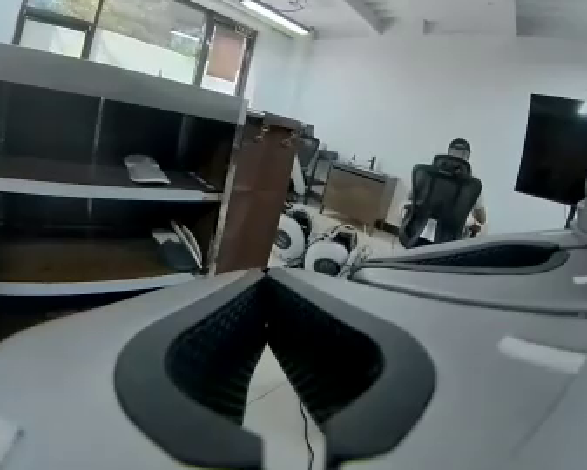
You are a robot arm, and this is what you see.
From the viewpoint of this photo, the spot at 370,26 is 9.5 ft away.
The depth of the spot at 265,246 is 3.5 ft.
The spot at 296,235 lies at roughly 6.6 ft from the camera.
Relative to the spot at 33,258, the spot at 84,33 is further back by 4.3 ft.
